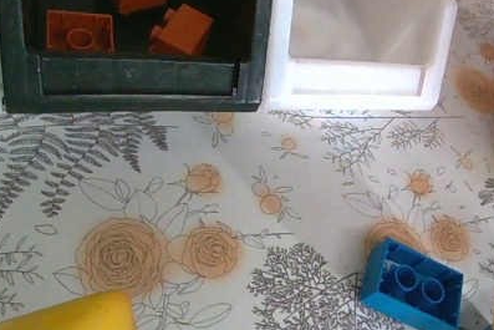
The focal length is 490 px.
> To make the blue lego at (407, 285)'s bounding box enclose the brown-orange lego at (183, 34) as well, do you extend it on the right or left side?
left
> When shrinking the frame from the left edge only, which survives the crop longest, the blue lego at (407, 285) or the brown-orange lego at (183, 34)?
the blue lego
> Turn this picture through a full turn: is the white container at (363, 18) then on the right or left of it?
right
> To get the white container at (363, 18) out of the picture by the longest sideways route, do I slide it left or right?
left
